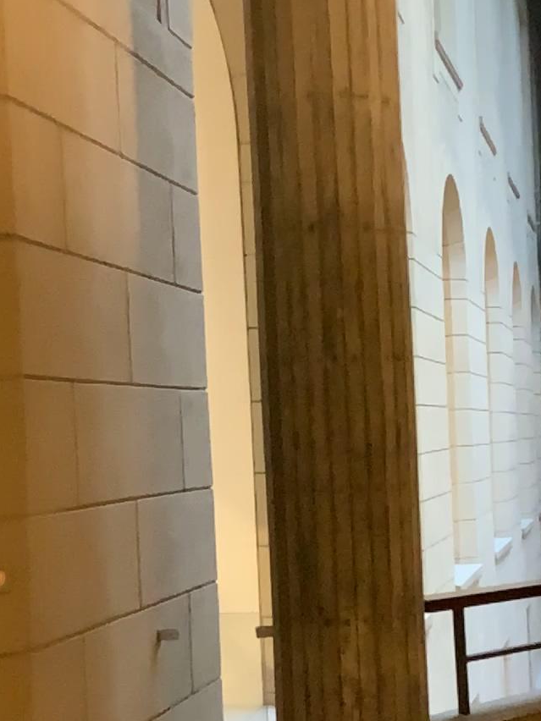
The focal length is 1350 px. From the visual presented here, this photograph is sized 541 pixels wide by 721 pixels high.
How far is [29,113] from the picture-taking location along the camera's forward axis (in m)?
4.00

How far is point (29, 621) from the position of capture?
12.5 feet

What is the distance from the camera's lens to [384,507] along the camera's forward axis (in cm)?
440

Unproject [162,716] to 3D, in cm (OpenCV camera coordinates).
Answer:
(-37, 123, 463)

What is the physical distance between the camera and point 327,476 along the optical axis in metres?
4.37

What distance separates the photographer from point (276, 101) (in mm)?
4437

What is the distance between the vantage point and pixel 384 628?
436 cm

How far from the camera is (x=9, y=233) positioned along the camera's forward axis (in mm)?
3861

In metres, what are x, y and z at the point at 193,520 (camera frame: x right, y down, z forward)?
(-0.28, 0.58, 4.89)

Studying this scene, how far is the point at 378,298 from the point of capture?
444cm

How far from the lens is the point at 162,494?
4.73 m

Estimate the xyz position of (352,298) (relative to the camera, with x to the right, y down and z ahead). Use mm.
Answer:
(268, -203, 4391)
